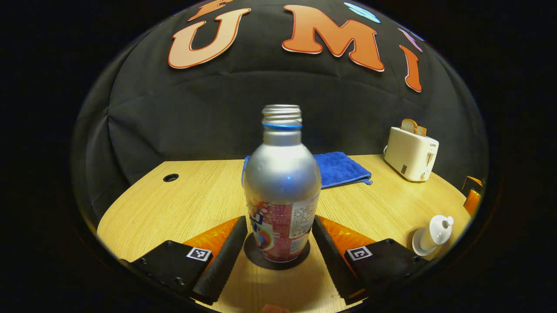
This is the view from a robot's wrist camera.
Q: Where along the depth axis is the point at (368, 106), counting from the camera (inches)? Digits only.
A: 14.6
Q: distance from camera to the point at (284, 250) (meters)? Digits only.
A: 0.106
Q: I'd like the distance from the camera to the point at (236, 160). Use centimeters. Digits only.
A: 43.2
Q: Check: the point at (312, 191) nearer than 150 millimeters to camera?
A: yep
